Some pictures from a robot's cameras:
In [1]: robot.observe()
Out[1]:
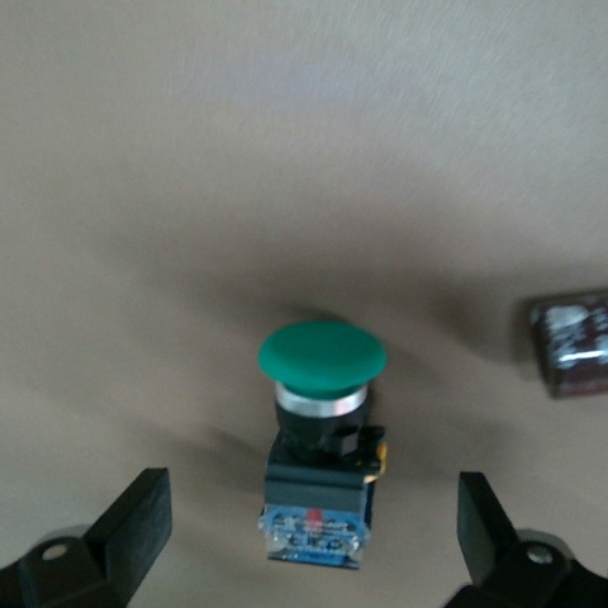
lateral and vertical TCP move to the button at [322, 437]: 0.2cm to the right / 2.1cm up.
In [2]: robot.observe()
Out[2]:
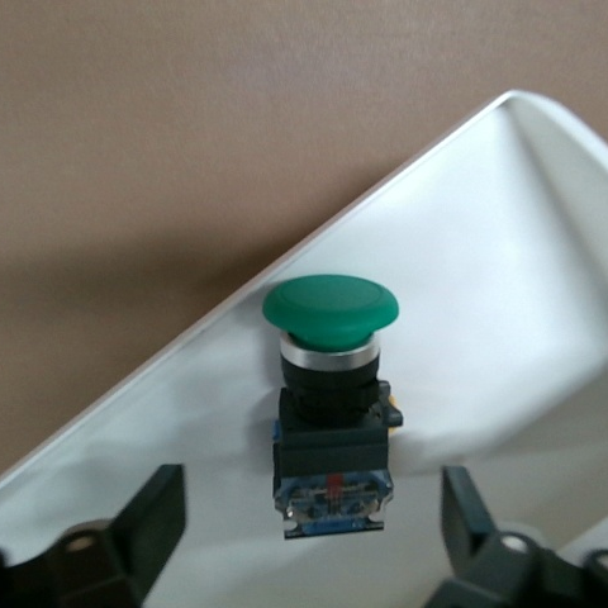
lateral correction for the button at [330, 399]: 0.4cm to the right.
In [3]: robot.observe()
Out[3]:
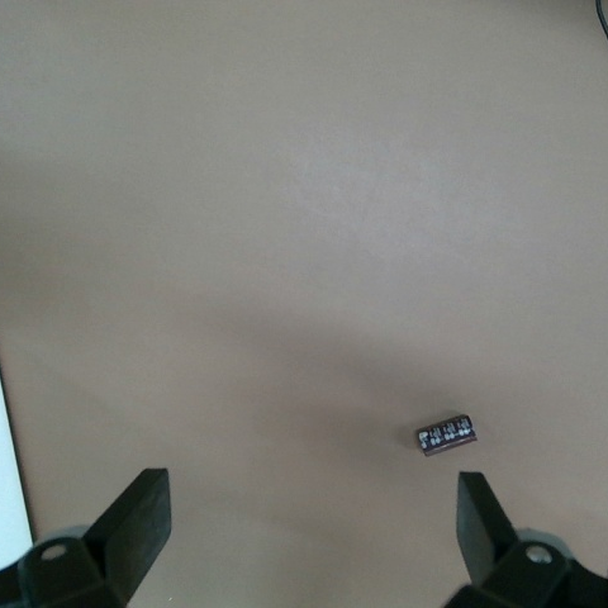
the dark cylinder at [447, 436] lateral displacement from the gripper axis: 12.0cm to the right.
